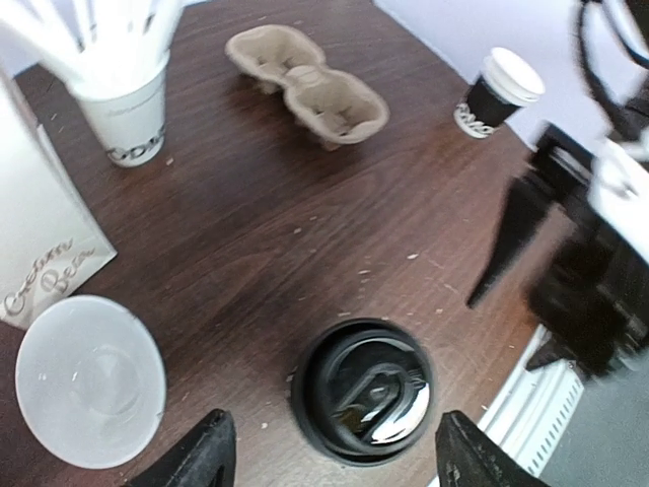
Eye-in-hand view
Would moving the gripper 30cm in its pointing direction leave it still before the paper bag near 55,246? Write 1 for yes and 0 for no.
0
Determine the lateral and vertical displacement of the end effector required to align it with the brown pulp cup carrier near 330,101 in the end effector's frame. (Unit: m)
0.009 to the left / 0.095 up
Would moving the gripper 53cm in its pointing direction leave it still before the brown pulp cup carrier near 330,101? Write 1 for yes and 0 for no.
0
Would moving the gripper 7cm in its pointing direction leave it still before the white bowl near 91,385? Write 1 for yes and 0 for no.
1
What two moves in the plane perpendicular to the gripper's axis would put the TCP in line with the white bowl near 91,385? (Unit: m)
0.193 to the left / 0.094 down
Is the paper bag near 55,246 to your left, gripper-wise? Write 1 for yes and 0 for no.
1
